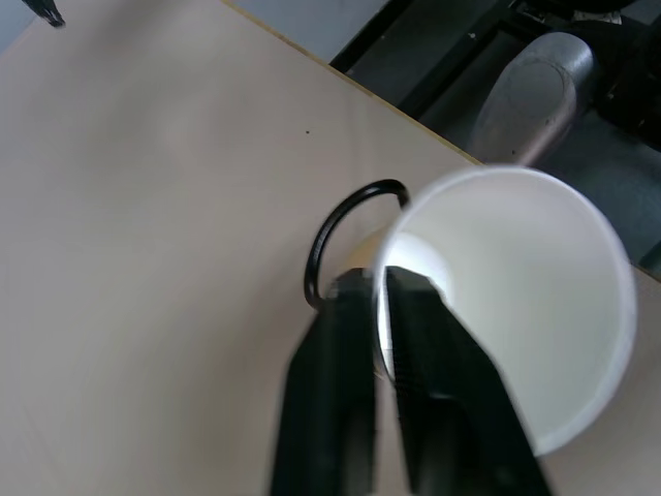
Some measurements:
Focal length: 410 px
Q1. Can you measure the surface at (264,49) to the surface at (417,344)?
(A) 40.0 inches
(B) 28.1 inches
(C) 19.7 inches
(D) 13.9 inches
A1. (D)

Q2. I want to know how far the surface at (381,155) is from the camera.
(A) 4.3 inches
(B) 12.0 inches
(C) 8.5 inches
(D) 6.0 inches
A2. (B)

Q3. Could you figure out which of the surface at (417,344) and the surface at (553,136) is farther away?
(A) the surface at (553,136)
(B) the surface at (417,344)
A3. (A)

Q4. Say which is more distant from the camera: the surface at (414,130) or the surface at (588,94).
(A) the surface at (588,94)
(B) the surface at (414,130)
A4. (A)

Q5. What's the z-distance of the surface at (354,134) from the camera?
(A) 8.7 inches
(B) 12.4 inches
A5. (B)

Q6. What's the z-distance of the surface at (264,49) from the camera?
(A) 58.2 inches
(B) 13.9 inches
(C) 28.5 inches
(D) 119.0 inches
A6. (B)

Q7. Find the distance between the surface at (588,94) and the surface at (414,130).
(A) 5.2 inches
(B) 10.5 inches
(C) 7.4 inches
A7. (C)

